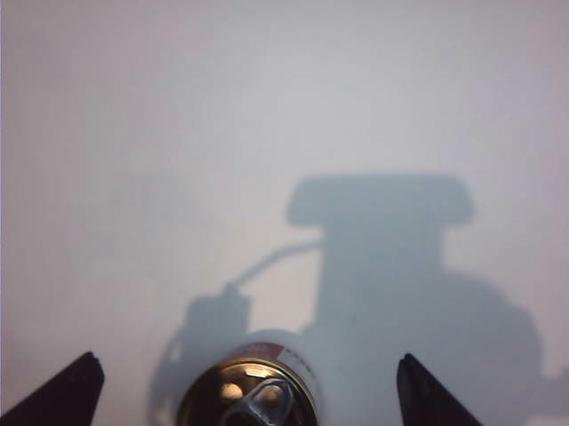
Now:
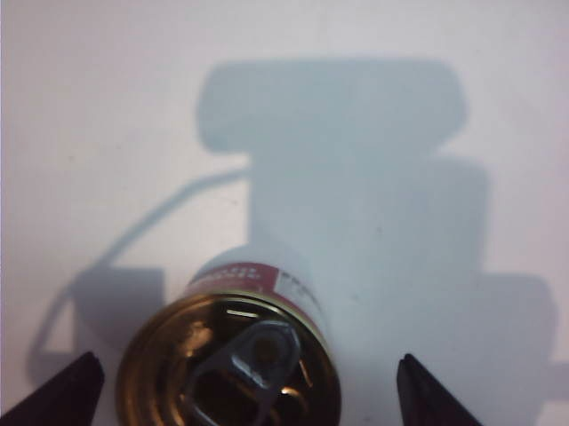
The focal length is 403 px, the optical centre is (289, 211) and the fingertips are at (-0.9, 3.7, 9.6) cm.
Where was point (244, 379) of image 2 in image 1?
[257, 419]
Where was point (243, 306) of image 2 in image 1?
[257, 369]
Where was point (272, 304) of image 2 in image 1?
[275, 367]
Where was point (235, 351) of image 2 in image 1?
[251, 400]
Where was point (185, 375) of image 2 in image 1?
[218, 417]
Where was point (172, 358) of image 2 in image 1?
[210, 405]
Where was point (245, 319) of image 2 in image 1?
[258, 379]
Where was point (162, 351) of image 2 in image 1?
[204, 399]
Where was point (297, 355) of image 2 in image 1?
[291, 403]
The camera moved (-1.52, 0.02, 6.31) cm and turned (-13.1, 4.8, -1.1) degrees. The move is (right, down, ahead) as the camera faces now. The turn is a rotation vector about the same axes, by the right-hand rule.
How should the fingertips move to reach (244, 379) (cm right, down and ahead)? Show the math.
Same point in image 1: (257, 419)
Lens distortion: small
With the camera's turn undone = (257, 419) rotated by (13.1, -4.8, 1.1) degrees = (224, 313)
Parallax in y = 313 - 379 = -66 px
Pixels from centre = 313 - 211 = 102 px
Depth = (focal length * move down - pixels from centre * move ahead) / parallax = (403 * 0.02 - 102 * 6.31) / (-66) = (8.06 - 643.62) / (-66) = -635.56 / (-66) = 9.6 cm
Right of the camera = (x - centre x) * depth / focal length = (244 - 289) * 9.6 / 403 = -1.1 cm
Down from the camera = (y - centre y) * depth / focal length = (379 - 211) * 9.6 / 403 = 4.0 cm
From the fingertips = (right, down, depth) - fingertips = (-1.1, 4.0, 9.6) - (-0.9, 3.7, 9.6) = (-0.2, 0.3, 0.0) cm
Between the fingers? yes
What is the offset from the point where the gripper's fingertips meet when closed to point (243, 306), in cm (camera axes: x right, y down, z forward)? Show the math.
Same point in image 1: (257, 369)
Lens distortion: small
With the camera's turn undone = (257, 369) rotated by (13.1, -4.8, 1.1) degrees = (223, 270)
Parallax in y = 270 - 306 = -36 px
Pixels from centre = 270 - 211 = 59 px
Depth = (focal length * move down - pixels from centre * move ahead) / parallax = (403 * 0.02 - 59 * 6.31) / (-36) = (8.06 - 372.29) / (-36) = -364.23 / (-36) = 10.1 cm
Right of the camera = (x - centre x) * depth / focal length = (243 - 289) * 10.1 / 403 = -1.2 cm
Down from the camera = (y - centre y) * depth / focal length = (306 - 211) * 10.1 / 403 = 2.4 cm
From the fingertips = (right, down, depth) - fingertips = (-1.2, 2.4, 10.1) - (-0.9, 3.7, 9.6) = (-0.3, -1.3, 0.5) cm
Between the fingers? maybe
